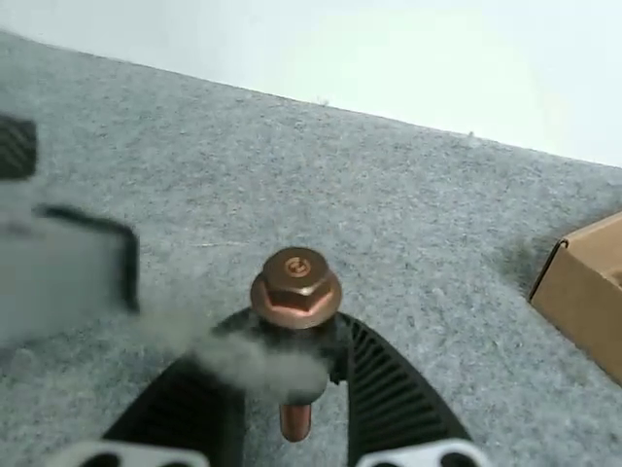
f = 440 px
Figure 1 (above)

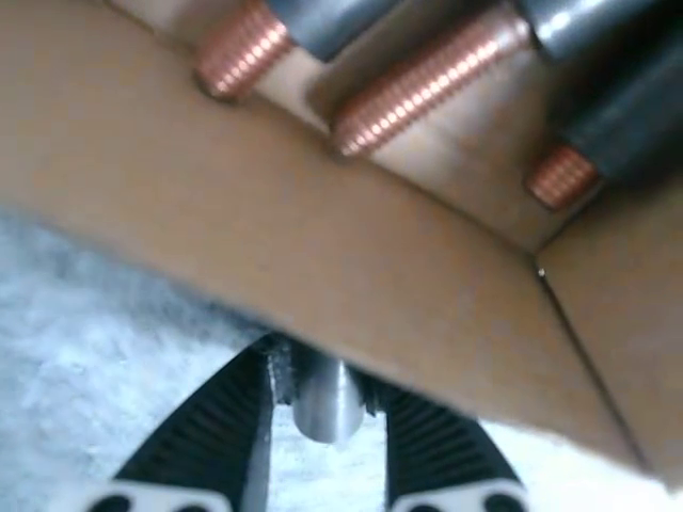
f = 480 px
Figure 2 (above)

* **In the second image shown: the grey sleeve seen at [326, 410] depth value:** 108 mm
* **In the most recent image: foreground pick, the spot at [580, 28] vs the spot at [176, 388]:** The spot at [580, 28]
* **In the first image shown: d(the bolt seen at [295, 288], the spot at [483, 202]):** 292 mm
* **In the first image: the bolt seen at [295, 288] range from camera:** 87 mm
